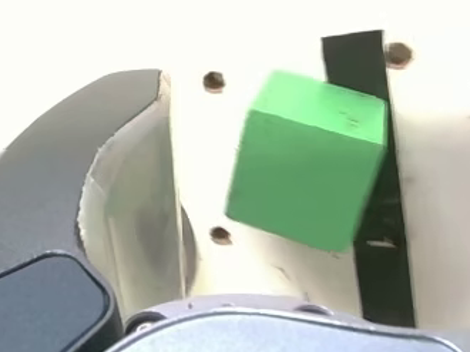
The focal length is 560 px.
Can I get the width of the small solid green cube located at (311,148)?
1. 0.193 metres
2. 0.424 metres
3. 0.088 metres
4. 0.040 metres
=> 4
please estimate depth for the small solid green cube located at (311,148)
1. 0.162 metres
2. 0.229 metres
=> 1
